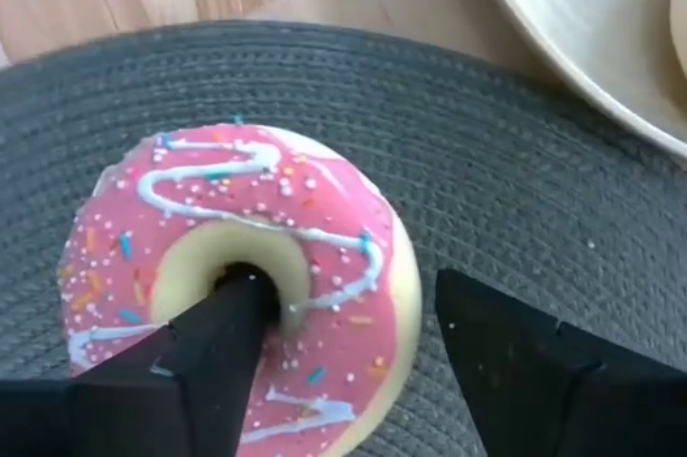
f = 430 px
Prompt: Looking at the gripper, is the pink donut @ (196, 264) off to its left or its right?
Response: left

